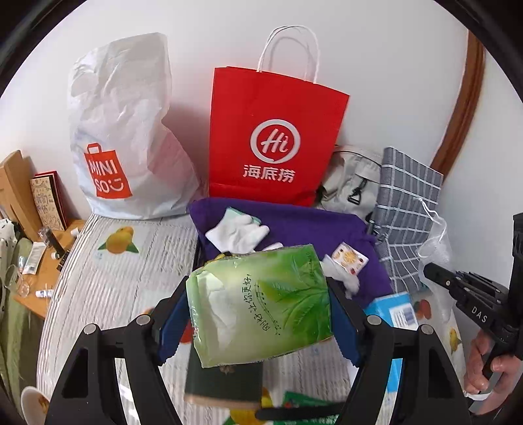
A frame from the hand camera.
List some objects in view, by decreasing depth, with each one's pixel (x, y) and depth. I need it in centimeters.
- white backpack: [350, 185], 40.9 cm
- purple cloth: [289, 225], 39.9 cm
- gray plaid bag: [400, 223], 37.5 cm
- white glove: [330, 268], 33.3 cm
- white glove: [236, 232], 32.5 cm
- red paper bag: [273, 136], 31.4 cm
- red paper bag: [110, 181], 24.5 cm
- blue box: [397, 310], 23.9 cm
- dark green book: [234, 386], 15.1 cm
- green packet: [261, 306], 9.0 cm

